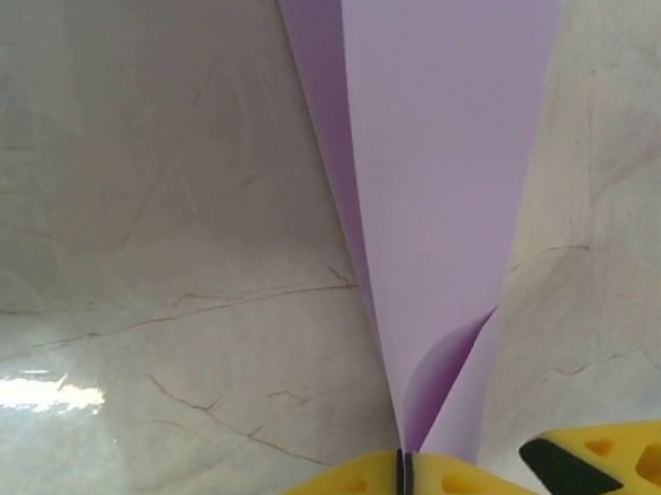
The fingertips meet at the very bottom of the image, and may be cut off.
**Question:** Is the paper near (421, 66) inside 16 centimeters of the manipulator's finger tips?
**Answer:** yep

